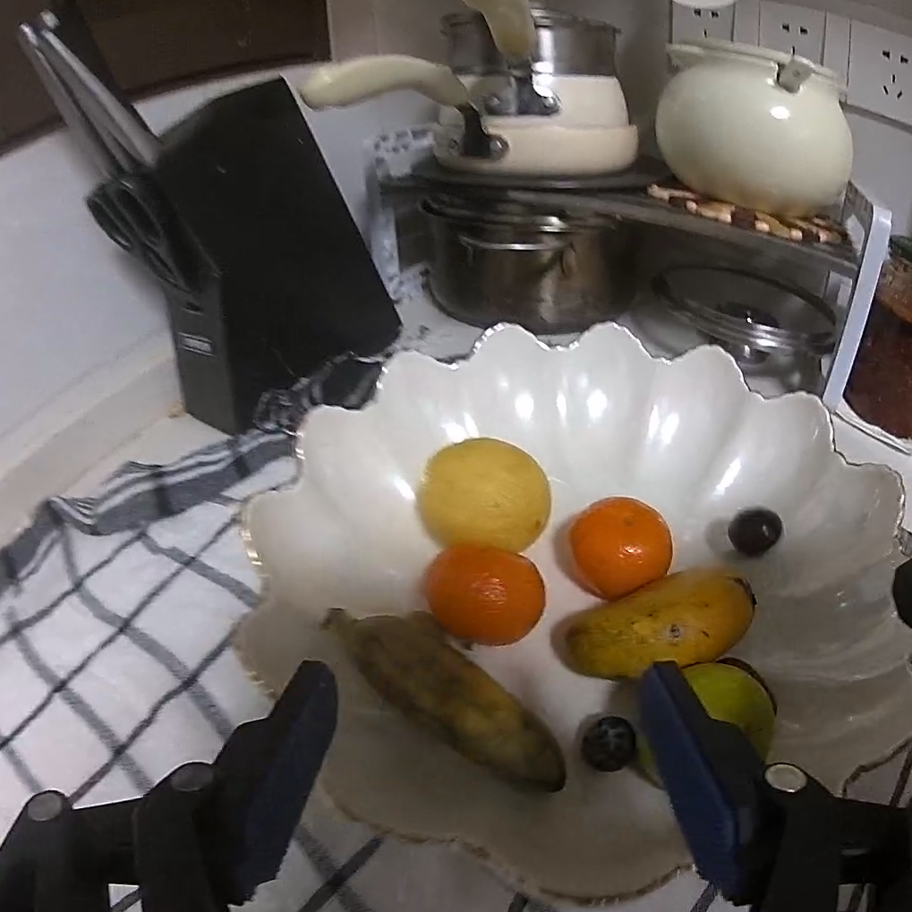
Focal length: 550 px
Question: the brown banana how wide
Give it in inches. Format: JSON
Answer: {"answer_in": 1.2}

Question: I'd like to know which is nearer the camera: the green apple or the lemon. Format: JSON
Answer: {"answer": "green apple"}

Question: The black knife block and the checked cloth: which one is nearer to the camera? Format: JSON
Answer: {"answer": "checked cloth"}

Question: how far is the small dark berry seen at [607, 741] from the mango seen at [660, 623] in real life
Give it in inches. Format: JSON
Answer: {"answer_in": 1.9}

